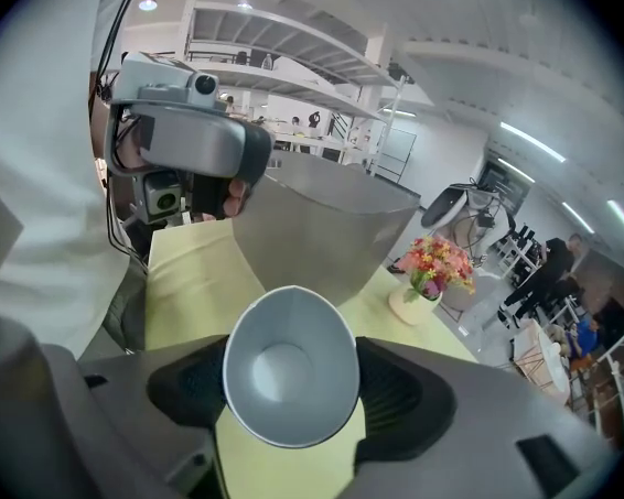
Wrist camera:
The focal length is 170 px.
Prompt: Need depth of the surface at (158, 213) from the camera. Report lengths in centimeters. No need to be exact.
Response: Maybe 12 cm.

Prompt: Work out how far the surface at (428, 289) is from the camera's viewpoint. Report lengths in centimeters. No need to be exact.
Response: Looks like 31 cm.

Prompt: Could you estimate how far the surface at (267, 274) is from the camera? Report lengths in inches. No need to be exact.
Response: Around 12 in.

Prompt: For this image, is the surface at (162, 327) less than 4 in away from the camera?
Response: Nope

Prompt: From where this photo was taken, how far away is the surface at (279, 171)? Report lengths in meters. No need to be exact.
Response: Somewhere near 0.47 m.

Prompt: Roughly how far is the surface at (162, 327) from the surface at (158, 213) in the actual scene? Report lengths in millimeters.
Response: I get 243 mm.

